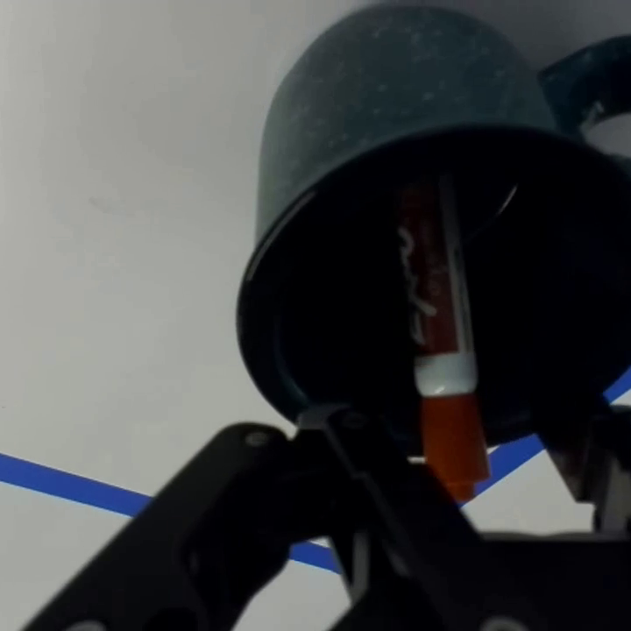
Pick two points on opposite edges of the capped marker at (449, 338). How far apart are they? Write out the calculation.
True size ≈ 1.5 cm
Edges: (416, 343), (472, 336)
Apparent size = √((472 − 416)² + (343 − 336)²) = 56 px
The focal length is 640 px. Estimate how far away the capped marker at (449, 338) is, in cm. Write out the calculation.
Depth = focal length × true size ÷ apparent size = 640 × 1.5 ÷ 56 = 17.1 cm
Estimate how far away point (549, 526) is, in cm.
40.8
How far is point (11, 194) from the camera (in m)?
0.220
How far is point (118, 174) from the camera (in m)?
0.219
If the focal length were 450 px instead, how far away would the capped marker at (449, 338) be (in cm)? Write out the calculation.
Depth = focal length × true size ÷ apparent size = 450 × 1.5 ÷ 56 = 12.1 cm
